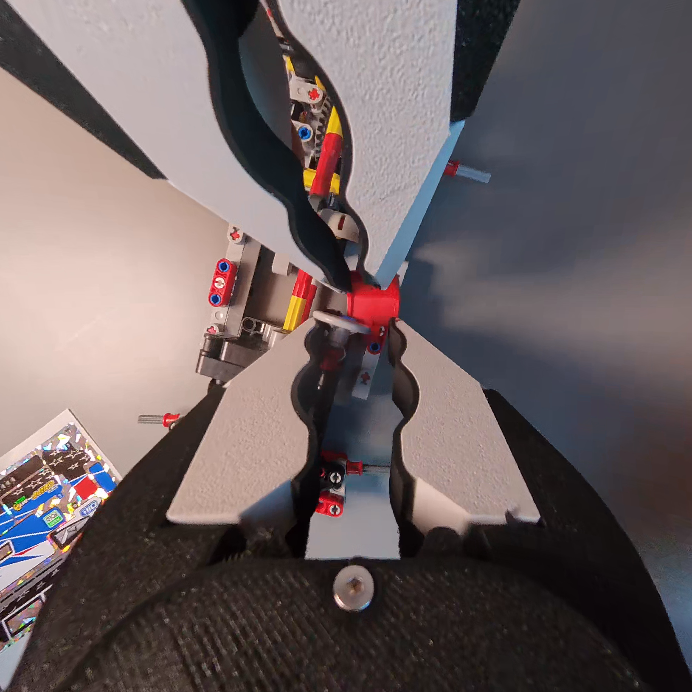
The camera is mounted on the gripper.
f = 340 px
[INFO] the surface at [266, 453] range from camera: 3.0 inches
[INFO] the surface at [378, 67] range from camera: 2.2 inches
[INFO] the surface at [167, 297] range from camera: 7.5 inches
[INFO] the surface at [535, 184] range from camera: 6.7 inches
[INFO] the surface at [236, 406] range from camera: 3.5 inches
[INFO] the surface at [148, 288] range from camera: 7.5 inches
